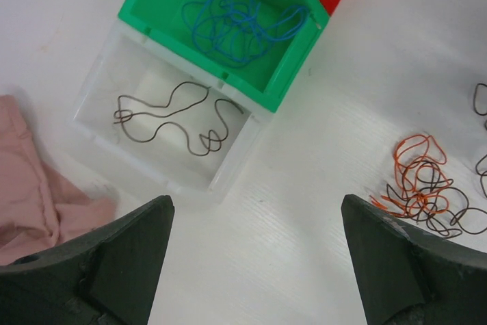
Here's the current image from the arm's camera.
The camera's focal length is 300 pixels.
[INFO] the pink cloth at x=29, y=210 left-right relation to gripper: left
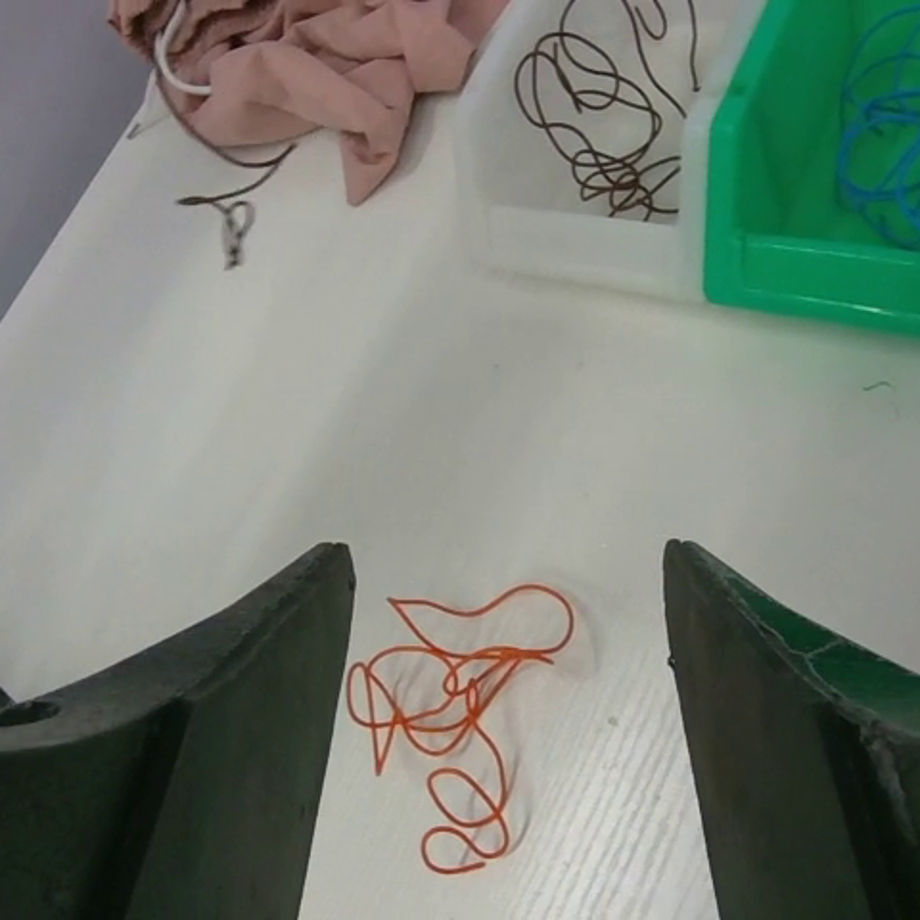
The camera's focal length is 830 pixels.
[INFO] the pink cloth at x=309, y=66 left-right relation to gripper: left
